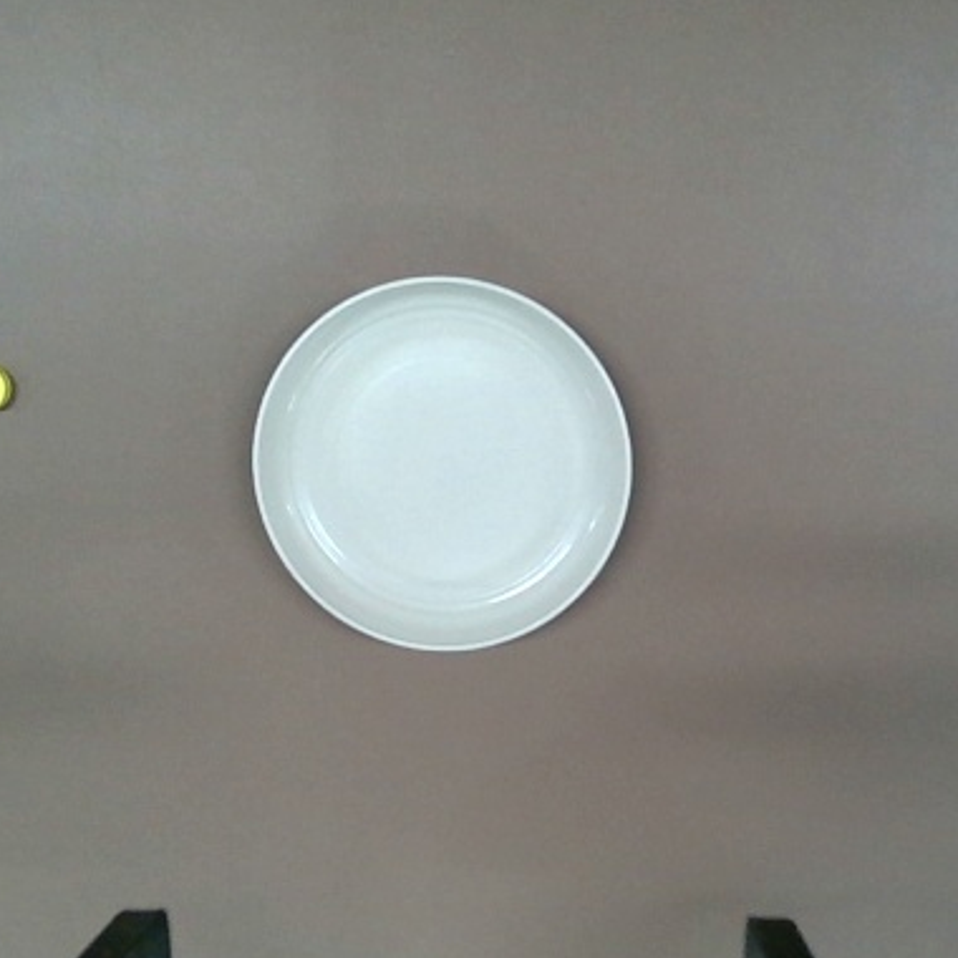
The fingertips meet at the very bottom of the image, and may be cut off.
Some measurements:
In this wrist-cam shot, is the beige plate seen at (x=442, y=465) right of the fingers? no
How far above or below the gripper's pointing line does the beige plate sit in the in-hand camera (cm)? up: 8.1 centimetres
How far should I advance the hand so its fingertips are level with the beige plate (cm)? approximately 38.1 centimetres
